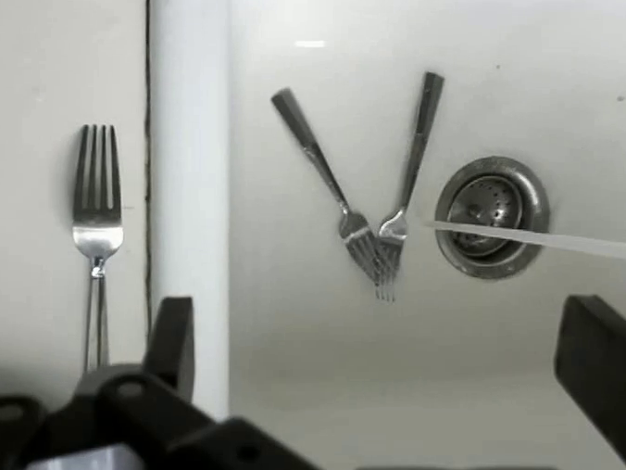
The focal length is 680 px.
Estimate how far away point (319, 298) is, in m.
0.584
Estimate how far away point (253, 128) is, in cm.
56.6
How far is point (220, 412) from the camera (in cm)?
40.0
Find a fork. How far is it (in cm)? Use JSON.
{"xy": [358, 236], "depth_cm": 58.6}
